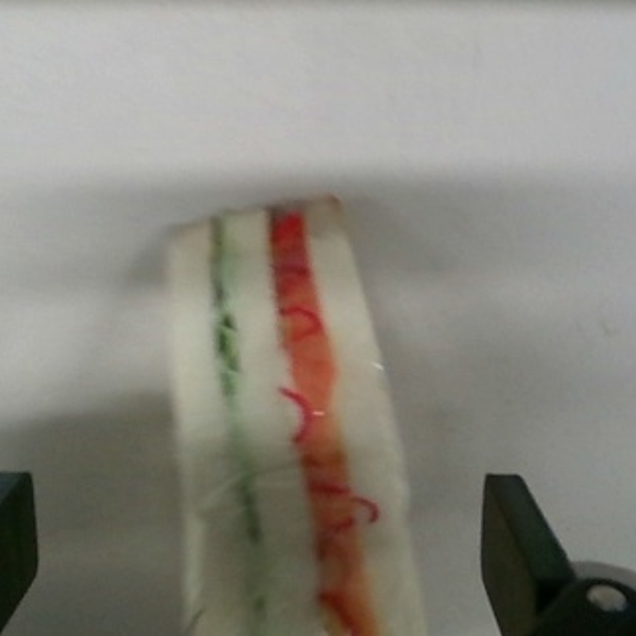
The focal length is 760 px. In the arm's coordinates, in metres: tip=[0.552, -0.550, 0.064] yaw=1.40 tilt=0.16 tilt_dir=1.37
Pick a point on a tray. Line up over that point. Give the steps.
Tray: at (633, 191)
Where the gripper would land: (264, 485)
Error right in the picture ≈ 0.120 m
Error up in the picture ≈ 0.053 m
Picture right, in the arm's axes = (cos(yaw), sin(yaw)) = (cos(1.40), sin(1.40)) = (0.170, 0.985)
Picture up, in the arm's axes = (-sin(yaw), cos(yaw)) = (-0.985, 0.170)
Move = error right * picture right + error up * picture up = 0.120 * (0.170, 0.985) + 0.053 * (-0.985, 0.170) = (-0.032, 0.127) m
New position = tip + move = (0.552, -0.550) + (-0.032, 0.127) = (0.520, -0.423) m
Distance to move = sqrt((-0.032)^2 + 0.127^2) = 0.131 m
Lined up to begin with (within 0.02 m)? 0.131 >= 0.02, so no
